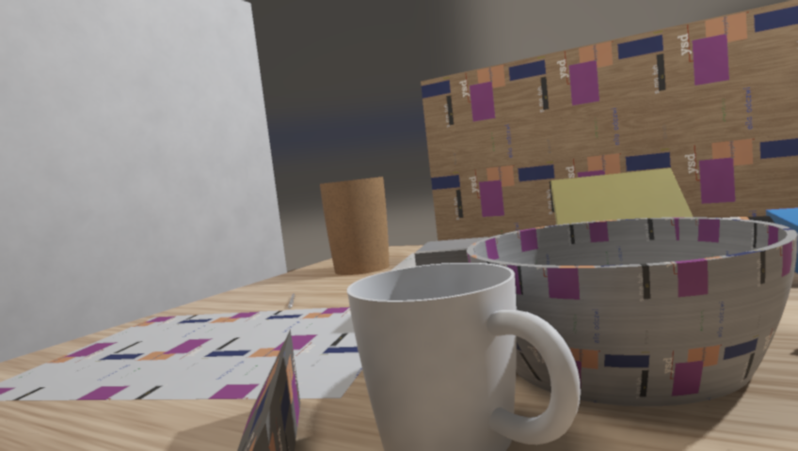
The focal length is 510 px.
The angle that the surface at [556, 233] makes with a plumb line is 3°.
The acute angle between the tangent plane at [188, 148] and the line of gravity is 0°.
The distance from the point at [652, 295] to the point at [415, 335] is 109 mm.
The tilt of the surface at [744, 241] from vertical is 8°.
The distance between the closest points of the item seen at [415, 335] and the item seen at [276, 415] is 36 mm.
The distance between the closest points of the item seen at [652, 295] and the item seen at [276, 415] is 111 mm.
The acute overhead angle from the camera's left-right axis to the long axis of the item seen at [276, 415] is 82°.
